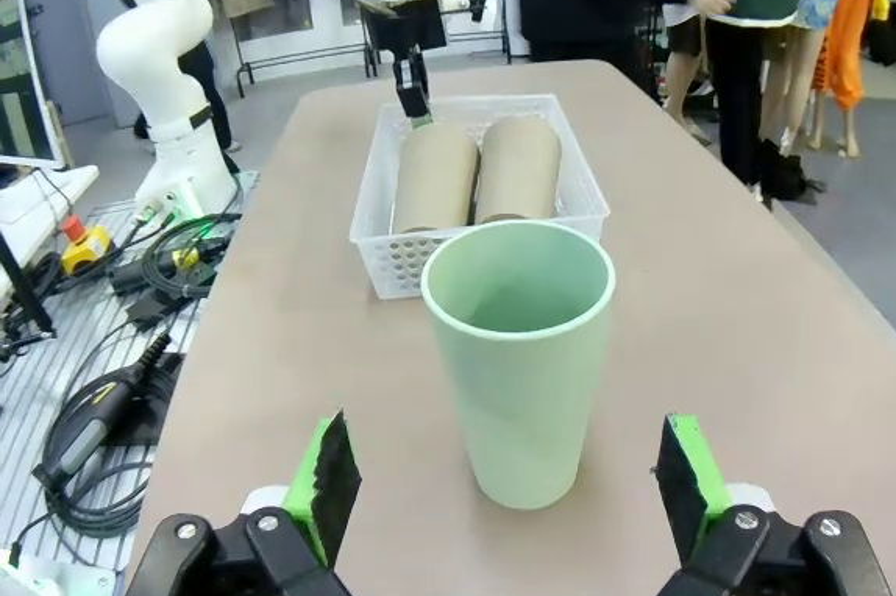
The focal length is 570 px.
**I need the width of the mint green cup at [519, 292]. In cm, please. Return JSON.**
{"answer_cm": 7.3}

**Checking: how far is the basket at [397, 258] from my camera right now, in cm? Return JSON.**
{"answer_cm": 45.2}

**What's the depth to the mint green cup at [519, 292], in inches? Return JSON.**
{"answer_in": 12.0}

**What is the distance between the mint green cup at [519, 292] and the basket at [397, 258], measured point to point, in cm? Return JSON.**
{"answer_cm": 17.6}

